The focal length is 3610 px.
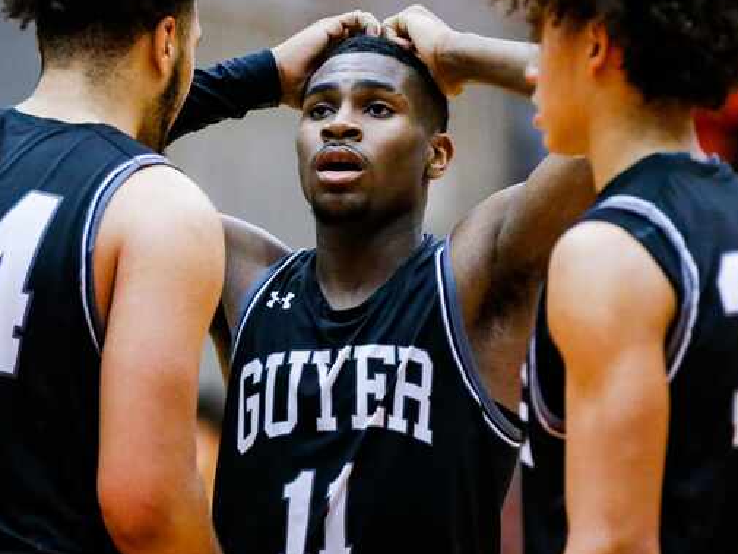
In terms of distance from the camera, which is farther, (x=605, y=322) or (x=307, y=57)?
(x=307, y=57)

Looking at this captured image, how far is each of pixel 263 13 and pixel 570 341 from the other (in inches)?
527

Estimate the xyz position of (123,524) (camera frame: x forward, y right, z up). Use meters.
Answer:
(7.13, -0.49, -0.49)

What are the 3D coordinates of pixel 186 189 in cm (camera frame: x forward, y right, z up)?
(746, -38, 18)

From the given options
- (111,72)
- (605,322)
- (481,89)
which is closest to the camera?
(605,322)

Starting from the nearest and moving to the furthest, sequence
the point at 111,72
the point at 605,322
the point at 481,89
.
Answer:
the point at 605,322
the point at 111,72
the point at 481,89

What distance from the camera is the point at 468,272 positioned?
9216mm

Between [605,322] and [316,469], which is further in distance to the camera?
[316,469]

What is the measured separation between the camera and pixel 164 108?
26.7 feet

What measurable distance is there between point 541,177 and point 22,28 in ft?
4.63

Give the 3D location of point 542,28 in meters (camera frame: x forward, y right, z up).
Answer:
(7.07, 0.34, 0.49)

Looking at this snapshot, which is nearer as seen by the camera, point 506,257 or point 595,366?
point 595,366

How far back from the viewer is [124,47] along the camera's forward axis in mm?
7865

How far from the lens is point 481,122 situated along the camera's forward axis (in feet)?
72.7

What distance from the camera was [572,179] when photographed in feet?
29.2

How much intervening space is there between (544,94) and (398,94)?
2.64m

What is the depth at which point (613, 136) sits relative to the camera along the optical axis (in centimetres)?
693

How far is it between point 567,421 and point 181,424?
1047mm

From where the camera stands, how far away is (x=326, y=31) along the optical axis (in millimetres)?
10160

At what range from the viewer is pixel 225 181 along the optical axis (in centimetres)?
1947

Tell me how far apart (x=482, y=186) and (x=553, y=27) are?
15226 millimetres

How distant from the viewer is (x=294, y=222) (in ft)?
66.2

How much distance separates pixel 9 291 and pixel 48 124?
55 cm
